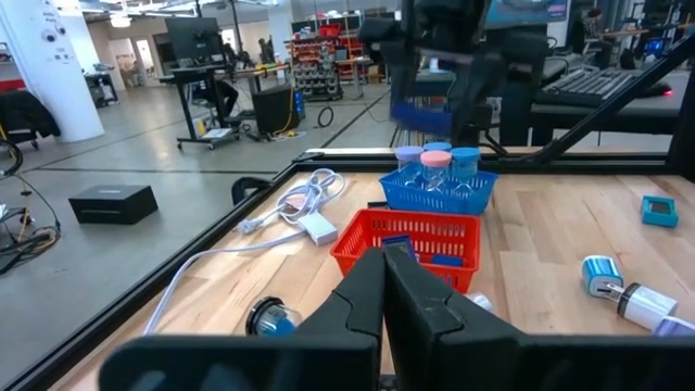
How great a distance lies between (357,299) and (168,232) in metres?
2.809

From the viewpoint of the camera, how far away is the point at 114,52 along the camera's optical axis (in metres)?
5.289

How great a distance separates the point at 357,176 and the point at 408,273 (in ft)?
2.182

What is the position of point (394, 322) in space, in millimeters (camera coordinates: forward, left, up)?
(86, -11, -30)

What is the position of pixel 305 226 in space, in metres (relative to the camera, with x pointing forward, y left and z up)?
(0.530, 0.068, -0.042)

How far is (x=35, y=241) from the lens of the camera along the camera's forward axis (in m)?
2.609

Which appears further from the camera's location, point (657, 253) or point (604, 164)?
point (604, 164)

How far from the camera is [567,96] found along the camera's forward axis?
0.879 m

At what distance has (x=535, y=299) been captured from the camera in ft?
1.200

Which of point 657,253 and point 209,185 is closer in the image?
point 657,253

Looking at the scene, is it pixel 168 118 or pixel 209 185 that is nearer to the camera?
pixel 209 185

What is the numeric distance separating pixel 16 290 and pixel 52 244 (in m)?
0.588

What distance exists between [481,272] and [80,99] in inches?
197.37

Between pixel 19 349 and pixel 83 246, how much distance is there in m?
1.049

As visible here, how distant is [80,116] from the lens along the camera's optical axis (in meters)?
4.120

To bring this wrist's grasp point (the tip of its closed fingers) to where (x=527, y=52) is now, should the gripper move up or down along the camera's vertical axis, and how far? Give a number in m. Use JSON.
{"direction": "up", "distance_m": 0.151}

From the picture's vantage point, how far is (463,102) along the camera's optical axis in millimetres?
342

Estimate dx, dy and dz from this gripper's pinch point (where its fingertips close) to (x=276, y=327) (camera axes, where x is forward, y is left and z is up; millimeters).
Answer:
(218, 79, -101)

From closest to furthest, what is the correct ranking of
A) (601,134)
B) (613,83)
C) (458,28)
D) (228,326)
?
(458,28) → (228,326) → (601,134) → (613,83)

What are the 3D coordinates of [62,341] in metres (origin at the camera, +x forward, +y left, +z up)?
(0.352, 0.292, -0.145)

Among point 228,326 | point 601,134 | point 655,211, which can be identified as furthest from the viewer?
point 601,134

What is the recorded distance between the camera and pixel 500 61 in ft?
1.072

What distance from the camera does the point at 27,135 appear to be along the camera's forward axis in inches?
149.64

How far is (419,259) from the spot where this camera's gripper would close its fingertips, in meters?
0.346

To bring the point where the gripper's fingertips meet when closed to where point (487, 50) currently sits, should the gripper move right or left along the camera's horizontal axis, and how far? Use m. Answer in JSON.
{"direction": "right", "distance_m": 0.122}

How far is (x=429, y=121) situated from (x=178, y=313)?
13.64 inches

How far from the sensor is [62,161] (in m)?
4.410
